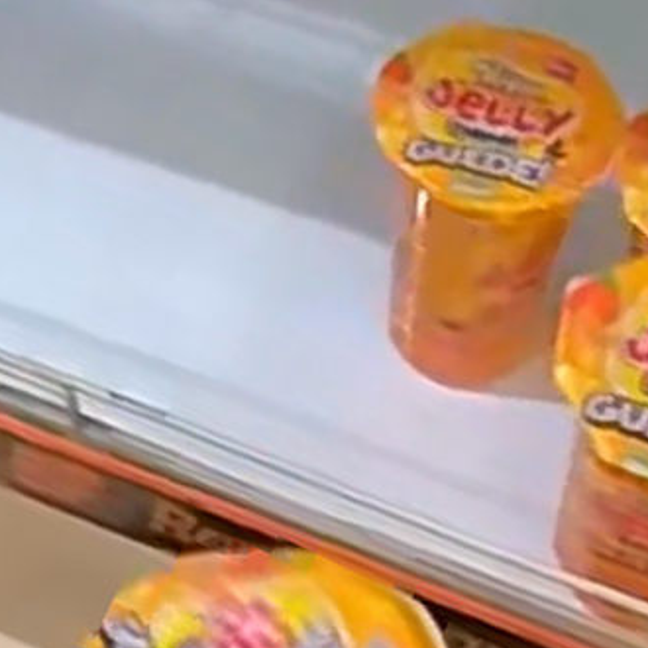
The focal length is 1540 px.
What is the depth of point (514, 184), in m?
0.45
